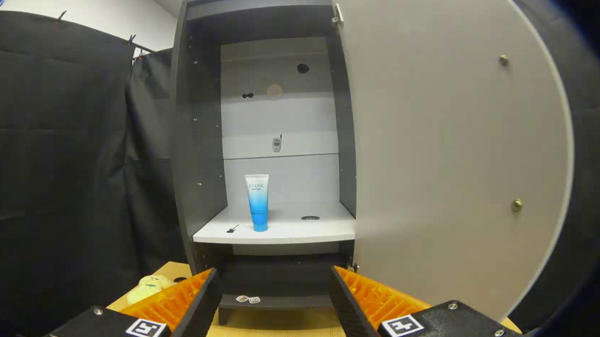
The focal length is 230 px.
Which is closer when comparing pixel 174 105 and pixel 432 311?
pixel 432 311

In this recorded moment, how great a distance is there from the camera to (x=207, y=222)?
0.503m

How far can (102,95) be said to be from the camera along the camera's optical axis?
0.820 m

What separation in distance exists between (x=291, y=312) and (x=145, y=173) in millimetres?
869

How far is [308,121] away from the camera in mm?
675

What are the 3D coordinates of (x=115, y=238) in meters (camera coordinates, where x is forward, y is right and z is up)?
(0.761, -0.807, -0.357)

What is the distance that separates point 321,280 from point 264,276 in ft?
0.491

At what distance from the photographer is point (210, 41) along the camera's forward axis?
563mm

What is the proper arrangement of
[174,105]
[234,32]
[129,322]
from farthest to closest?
[234,32]
[174,105]
[129,322]

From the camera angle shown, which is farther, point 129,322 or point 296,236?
point 296,236

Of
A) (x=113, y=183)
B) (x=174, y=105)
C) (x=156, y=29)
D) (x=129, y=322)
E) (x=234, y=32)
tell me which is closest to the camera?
(x=129, y=322)

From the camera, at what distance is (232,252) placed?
0.668 m

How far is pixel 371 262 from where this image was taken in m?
0.337

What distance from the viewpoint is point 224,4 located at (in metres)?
0.409

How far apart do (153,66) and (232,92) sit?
33.54 inches

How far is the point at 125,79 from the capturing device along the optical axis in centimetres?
98.6

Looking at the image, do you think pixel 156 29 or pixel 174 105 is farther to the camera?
pixel 156 29

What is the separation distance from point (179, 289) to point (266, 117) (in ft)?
2.043

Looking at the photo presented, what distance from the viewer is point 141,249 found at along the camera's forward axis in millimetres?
866

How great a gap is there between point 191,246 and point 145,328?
1.304 feet

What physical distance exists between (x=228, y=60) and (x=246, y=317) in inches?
34.42

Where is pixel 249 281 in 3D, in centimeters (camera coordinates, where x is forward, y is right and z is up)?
(52.3, -12.2, -32.9)

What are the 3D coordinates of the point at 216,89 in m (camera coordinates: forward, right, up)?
(0.623, -0.240, 0.266)
